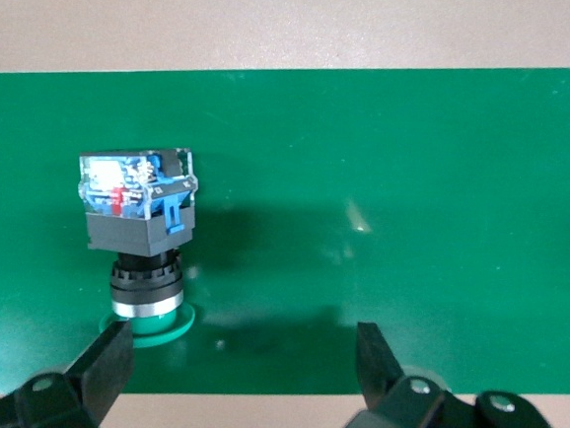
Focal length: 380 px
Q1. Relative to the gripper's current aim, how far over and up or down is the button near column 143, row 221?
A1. 1.5 inches to the left and 2.0 inches up in the gripper's own frame.

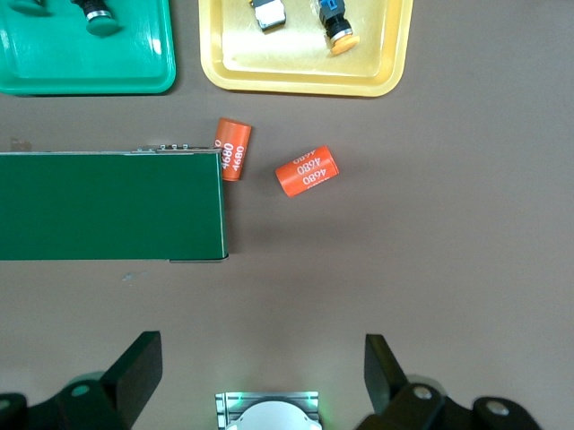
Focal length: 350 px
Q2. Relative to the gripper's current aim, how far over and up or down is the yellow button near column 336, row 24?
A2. 2.9 inches to the right and 10.5 inches up in the gripper's own frame.

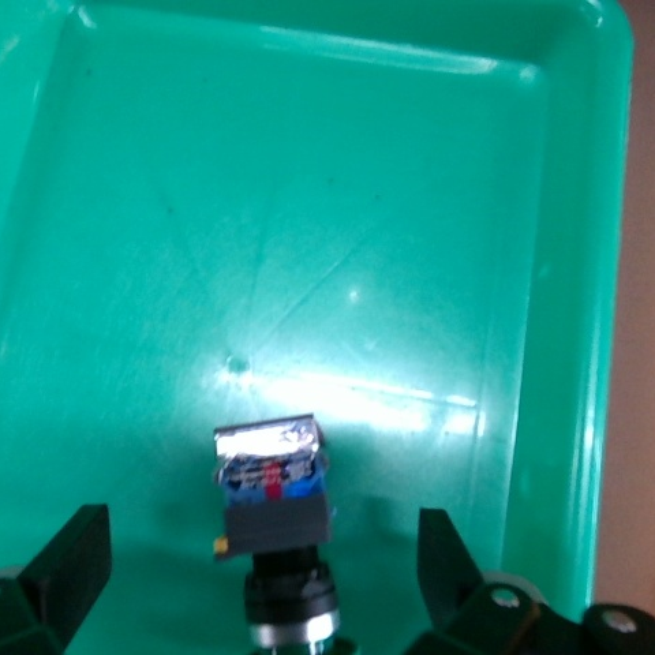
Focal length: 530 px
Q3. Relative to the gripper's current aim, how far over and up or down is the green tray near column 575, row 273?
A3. 4.2 inches to the right and 3.0 inches up in the gripper's own frame.

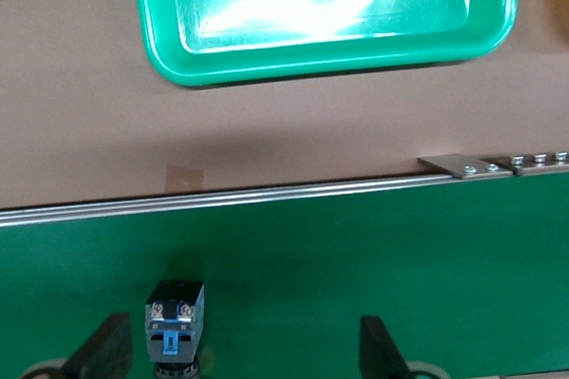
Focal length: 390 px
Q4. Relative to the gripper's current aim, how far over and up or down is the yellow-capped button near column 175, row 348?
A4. 1.8 inches to the left and 1.6 inches down in the gripper's own frame.

